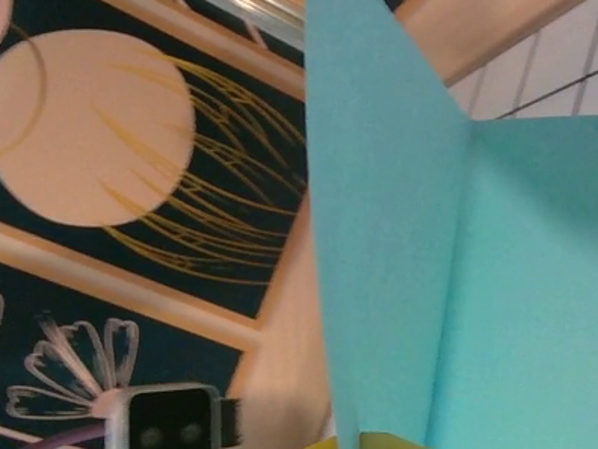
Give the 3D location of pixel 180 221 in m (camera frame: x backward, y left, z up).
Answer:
(-0.791, 0.153, 0.003)

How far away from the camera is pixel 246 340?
79.1 cm

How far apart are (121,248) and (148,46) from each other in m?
0.27

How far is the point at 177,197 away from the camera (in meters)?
0.79

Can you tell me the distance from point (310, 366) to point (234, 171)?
0.28m

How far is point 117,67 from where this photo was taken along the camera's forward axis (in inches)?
31.25

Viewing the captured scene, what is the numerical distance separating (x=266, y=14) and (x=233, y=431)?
67.0cm

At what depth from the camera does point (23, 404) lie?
71.1 centimetres

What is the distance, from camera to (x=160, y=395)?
0.27 m

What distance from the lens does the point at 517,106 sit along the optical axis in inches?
23.44

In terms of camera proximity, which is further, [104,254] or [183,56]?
[183,56]

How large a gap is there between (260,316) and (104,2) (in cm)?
45.5

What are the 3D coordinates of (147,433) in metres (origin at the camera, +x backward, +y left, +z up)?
(-0.264, 0.066, -0.092)

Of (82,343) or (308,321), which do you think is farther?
(308,321)

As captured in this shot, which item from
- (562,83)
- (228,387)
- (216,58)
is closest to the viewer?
(562,83)

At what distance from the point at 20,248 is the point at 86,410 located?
0.21 metres

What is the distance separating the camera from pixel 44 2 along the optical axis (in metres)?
0.78

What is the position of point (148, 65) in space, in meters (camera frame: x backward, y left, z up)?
(-0.805, 0.195, 0.207)

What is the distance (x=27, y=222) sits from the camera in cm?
74.0

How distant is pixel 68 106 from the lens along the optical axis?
2.531ft

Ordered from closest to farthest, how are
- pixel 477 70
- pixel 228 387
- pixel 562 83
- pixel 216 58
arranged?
1. pixel 562 83
2. pixel 477 70
3. pixel 228 387
4. pixel 216 58

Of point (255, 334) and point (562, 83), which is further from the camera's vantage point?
point (255, 334)

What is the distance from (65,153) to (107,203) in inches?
3.09
